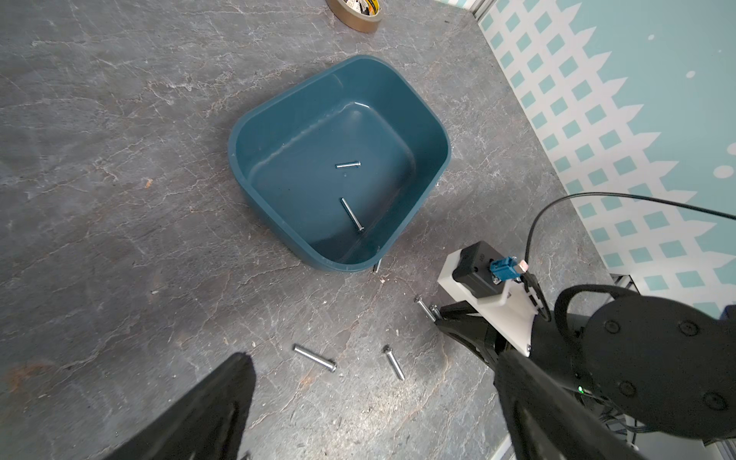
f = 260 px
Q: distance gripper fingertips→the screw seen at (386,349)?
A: approximately 19.0 centimeters
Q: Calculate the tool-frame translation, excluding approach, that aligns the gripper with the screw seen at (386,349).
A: 1.7 centimeters right and 14.4 centimeters down
